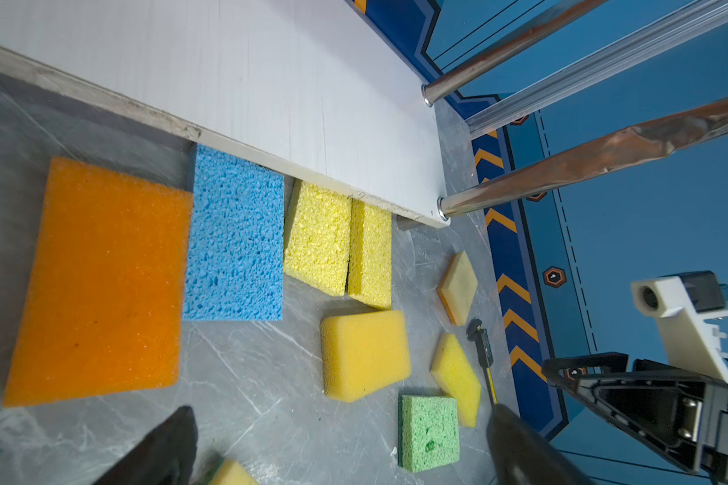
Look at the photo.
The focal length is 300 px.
If this photo were mirrored horizontally, on which side of the orange foam sponge at (98, 337) would the gripper appear, left or right?
Answer:
left
If a scanner swept across the photo starting from its left edge, which would it reach first, the thick yellow sponge at (364, 341) or the orange foam sponge at (98, 337)?
Answer:
the orange foam sponge
